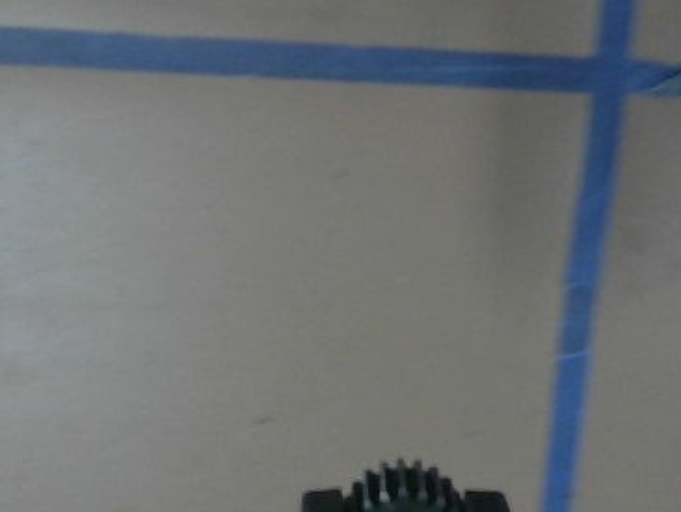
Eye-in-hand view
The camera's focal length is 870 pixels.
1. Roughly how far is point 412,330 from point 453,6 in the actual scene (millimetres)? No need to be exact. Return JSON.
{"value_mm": 94}
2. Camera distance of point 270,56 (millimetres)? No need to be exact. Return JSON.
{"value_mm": 231}
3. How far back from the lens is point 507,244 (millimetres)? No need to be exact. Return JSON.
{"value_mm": 251}
